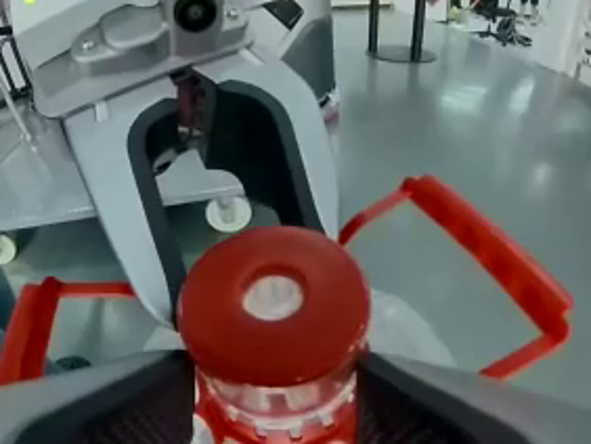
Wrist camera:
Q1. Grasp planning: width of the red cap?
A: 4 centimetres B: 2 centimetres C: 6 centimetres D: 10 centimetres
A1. C

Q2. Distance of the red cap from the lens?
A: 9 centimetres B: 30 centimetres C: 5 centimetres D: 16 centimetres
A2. A

